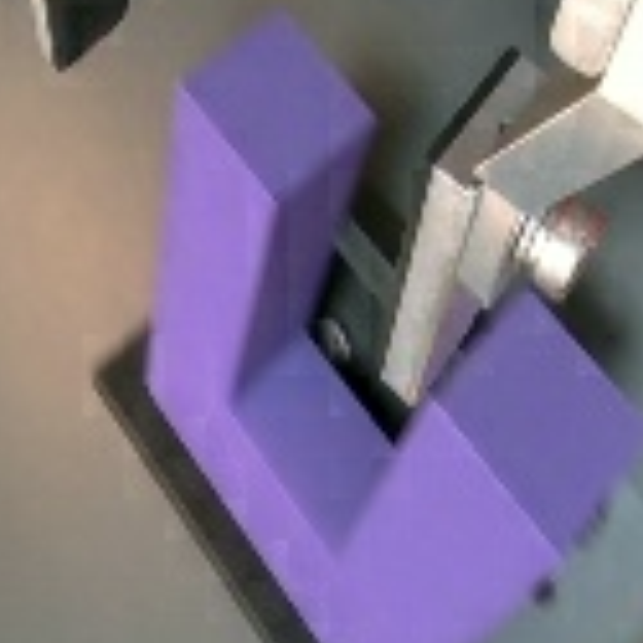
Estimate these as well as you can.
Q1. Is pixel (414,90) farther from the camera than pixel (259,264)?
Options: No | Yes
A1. Yes

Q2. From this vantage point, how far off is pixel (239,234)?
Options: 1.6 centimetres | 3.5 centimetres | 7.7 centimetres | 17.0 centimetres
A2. 17.0 centimetres

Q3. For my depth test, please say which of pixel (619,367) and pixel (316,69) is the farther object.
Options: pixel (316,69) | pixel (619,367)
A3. pixel (619,367)

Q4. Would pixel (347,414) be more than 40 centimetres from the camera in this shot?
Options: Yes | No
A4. No

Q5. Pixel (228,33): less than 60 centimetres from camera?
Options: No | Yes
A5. Yes

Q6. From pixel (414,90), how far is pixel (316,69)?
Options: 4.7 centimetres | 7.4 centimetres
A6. 7.4 centimetres

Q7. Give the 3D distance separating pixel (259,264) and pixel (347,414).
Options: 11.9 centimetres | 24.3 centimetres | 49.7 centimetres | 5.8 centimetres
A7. 5.8 centimetres

